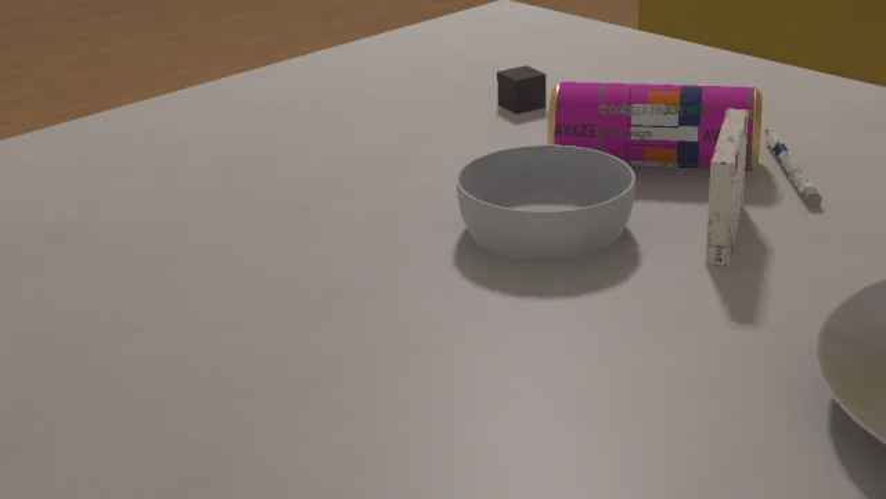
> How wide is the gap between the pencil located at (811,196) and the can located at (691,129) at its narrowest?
around 0.5 inches
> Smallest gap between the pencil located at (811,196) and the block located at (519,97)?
around 6.5 inches
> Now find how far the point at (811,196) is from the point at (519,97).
around 9.9 inches
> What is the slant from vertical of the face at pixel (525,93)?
around 0°
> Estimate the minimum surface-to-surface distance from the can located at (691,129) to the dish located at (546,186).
around 1.4 inches
